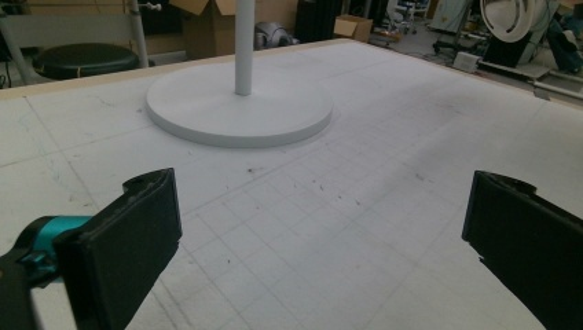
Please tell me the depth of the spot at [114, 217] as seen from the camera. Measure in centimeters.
6.1
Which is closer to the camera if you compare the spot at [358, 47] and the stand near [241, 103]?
stand near [241, 103]
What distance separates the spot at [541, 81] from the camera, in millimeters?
2640
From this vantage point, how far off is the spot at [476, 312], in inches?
6.2
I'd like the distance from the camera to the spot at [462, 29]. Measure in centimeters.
326.7
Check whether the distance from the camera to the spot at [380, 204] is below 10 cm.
No
